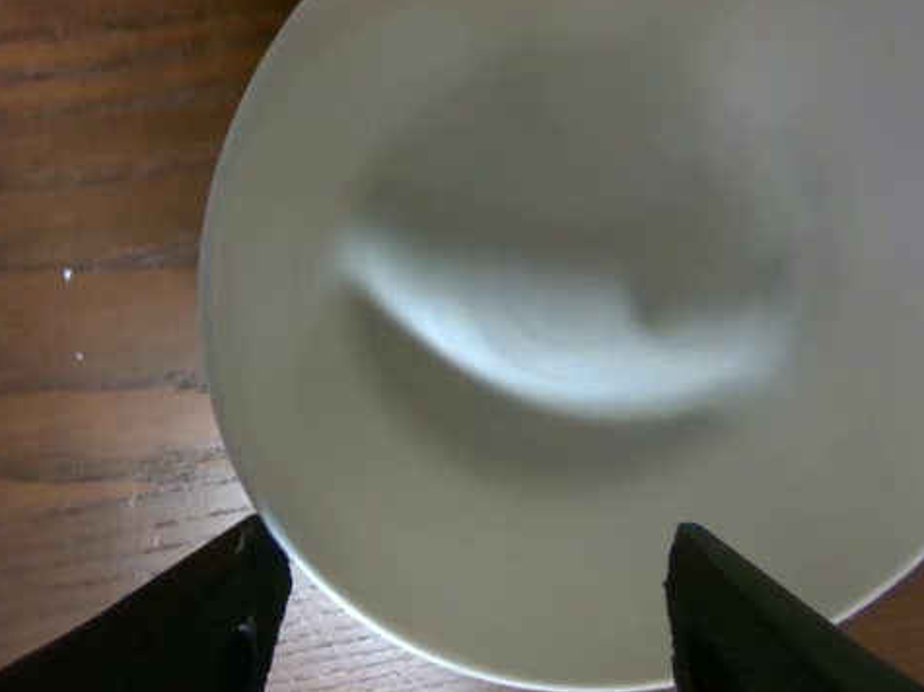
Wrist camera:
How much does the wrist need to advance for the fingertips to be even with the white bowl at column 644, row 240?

51 mm

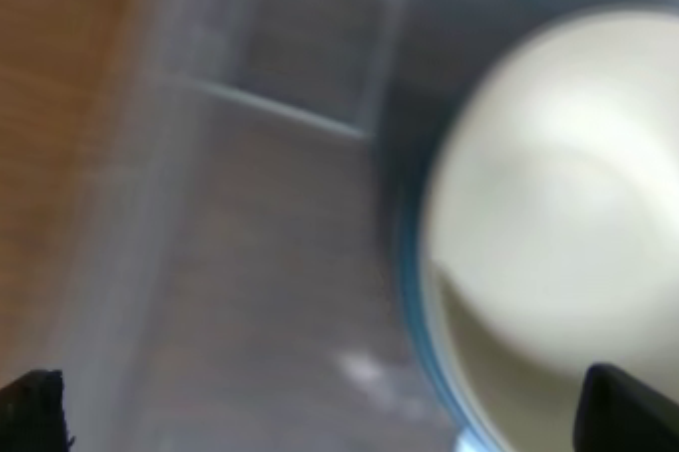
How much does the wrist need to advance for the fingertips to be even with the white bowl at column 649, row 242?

164 mm

